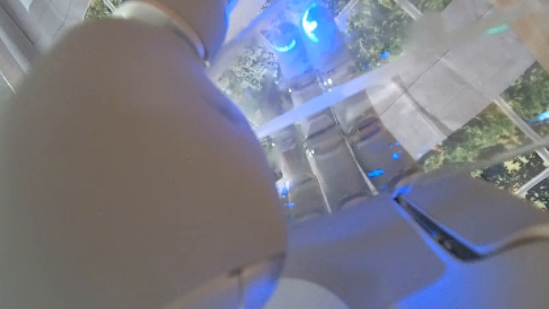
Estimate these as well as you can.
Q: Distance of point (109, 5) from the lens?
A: 68 cm
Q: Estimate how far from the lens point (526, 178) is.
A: 43 cm
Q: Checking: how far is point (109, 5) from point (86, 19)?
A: 8 cm
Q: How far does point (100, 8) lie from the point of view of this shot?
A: 69 cm
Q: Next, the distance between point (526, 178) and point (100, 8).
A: 89 cm
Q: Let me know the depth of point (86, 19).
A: 71 cm
